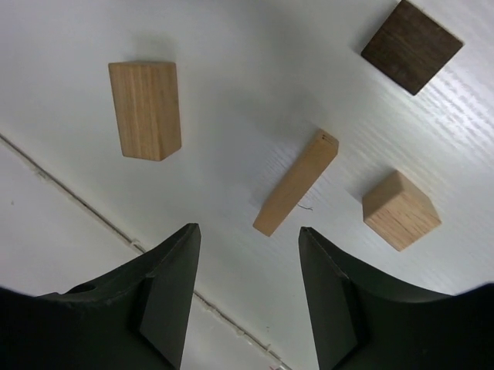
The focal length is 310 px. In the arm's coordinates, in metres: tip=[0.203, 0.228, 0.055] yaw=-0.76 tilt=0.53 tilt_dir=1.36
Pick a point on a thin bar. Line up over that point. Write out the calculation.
Thin bar: pixel (296, 183)
Going straight down, the gripper lands at: (271, 191)
Error right in the picture ≈ 0.016 m
Error up in the picture ≈ 0.009 m
Picture right, in the arm's axes = (cos(yaw), sin(yaw)) = (cos(-0.76), sin(-0.76)) = (0.725, -0.689)
Picture up, in the arm's axes = (-sin(yaw), cos(yaw)) = (0.689, 0.725)
Move = error right × picture right + error up × picture up = 0.016 × (0.725, -0.689) + 0.009 × (0.689, 0.725) = (0.018, -0.004) m
Target = tip + move = (0.203, 0.228) + (0.018, -0.004) = (0.221, 0.224) m
Distance to move = √(0.018² + (-0.004)²) = 0.018 m
Lined up before the move (within 0.02 m)? 0.018 < 0.02, so yes
